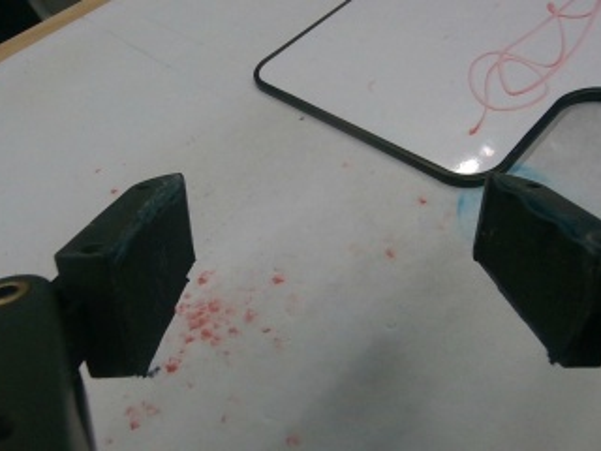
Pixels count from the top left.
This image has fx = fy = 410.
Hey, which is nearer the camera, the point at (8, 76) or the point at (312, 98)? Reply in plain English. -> The point at (312, 98).
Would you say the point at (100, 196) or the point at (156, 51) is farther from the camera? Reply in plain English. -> The point at (156, 51) lies farther out.
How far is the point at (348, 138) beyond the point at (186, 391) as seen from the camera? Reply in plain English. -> 5.7 centimeters more distance.
